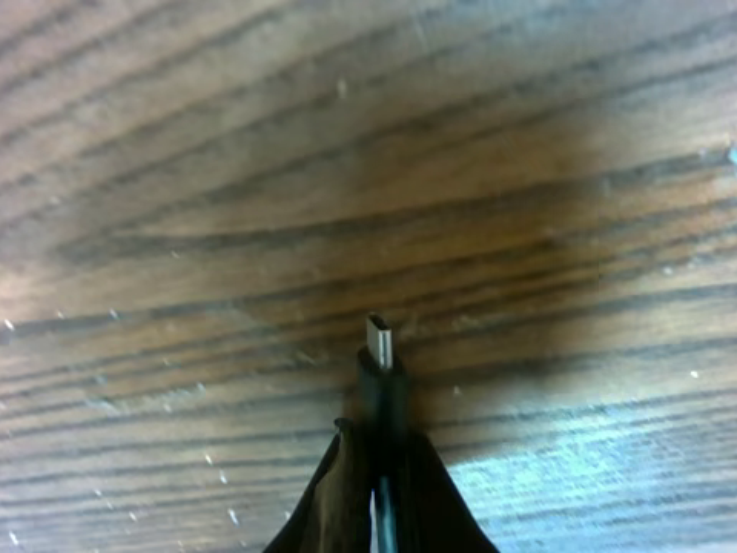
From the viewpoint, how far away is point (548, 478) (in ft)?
0.31

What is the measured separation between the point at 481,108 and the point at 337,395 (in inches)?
2.28

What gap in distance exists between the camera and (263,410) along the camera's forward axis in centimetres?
10.0

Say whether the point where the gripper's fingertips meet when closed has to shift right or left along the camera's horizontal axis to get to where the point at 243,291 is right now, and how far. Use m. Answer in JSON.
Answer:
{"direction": "left", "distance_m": 0.028}

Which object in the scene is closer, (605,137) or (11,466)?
(605,137)

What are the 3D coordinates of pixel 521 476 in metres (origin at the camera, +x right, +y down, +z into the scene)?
(0.030, 0.039, 0.095)

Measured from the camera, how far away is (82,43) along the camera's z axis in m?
0.08

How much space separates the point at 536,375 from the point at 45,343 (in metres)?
0.10

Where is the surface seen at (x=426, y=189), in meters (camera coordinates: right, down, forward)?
(0.010, -0.014, 0.081)

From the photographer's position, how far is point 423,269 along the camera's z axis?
0.281 feet

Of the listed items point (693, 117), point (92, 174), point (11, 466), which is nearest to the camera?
point (693, 117)

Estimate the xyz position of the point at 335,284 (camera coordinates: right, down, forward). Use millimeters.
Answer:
(-6, 2, 89)

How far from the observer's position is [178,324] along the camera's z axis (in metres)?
0.10

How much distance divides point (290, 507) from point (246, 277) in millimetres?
52

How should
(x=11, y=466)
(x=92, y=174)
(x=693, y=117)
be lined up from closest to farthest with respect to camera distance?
(x=693, y=117) → (x=92, y=174) → (x=11, y=466)

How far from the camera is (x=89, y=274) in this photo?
0.10 meters

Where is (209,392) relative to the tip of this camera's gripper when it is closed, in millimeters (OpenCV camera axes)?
(-37, -11, 7)

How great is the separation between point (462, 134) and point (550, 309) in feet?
0.11

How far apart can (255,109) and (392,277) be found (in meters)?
0.04

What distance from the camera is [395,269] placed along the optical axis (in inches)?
3.40

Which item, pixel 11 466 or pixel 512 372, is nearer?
pixel 512 372

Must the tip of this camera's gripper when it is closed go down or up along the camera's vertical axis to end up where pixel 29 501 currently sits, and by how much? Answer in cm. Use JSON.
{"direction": "down", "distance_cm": 1.8}

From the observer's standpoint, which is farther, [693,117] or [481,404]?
[481,404]

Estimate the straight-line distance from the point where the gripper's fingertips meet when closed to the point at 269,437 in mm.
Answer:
27

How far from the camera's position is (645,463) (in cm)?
8.9

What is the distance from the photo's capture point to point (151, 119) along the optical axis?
8.6cm
